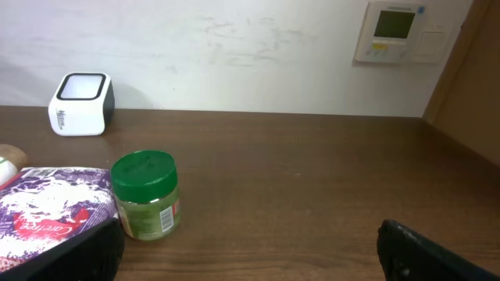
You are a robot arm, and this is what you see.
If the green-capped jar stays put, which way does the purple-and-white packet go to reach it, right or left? right
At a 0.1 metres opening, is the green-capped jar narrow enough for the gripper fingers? yes
